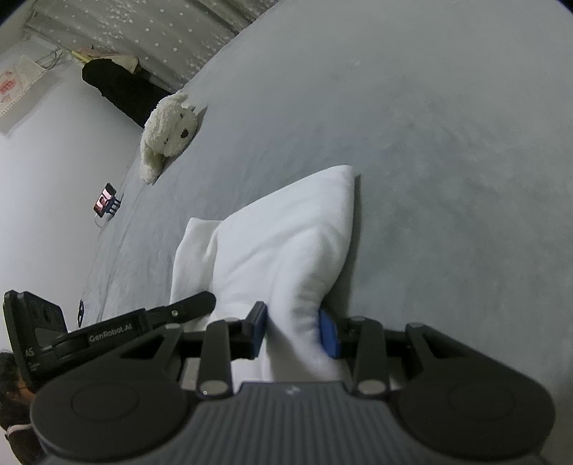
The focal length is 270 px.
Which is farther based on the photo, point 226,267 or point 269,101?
point 269,101

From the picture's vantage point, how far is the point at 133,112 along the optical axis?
6.941 ft

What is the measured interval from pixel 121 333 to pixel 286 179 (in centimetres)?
18.4

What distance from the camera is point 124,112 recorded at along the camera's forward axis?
209.3 cm

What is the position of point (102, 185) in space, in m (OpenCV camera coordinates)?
(-1.553, -0.496, 1.748)

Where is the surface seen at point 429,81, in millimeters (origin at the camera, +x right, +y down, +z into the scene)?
(113, -135, 165)

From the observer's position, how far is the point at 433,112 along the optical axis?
15.4cm

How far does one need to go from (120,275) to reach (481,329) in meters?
0.639

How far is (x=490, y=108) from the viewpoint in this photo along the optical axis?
0.402 ft

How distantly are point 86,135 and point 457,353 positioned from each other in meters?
2.695

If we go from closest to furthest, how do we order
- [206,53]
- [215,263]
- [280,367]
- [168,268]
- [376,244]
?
[280,367] → [376,244] → [215,263] → [168,268] → [206,53]

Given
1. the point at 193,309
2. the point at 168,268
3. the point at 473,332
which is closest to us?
the point at 473,332

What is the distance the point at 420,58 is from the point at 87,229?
2.144 m

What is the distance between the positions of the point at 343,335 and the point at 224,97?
57.9 centimetres

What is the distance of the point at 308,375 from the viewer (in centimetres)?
11.5

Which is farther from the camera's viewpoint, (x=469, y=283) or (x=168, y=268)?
(x=168, y=268)

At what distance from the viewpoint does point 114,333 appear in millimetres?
145

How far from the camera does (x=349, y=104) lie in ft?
0.719

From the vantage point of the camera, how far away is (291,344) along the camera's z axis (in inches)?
4.81

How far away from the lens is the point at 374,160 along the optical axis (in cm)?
17.6

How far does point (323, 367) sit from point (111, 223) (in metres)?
1.172

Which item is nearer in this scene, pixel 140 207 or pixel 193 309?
pixel 193 309

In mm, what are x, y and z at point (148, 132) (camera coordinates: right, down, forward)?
(-327, -259, 504)
